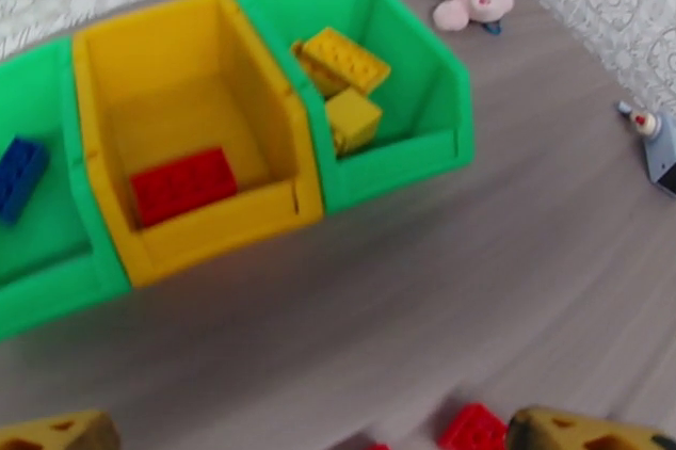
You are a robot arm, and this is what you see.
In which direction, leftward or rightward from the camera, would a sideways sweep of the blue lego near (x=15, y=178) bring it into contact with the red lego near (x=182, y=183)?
rightward

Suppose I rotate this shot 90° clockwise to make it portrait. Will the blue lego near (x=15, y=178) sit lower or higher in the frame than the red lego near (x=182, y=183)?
higher

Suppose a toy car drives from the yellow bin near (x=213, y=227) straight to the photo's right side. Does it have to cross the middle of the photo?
yes

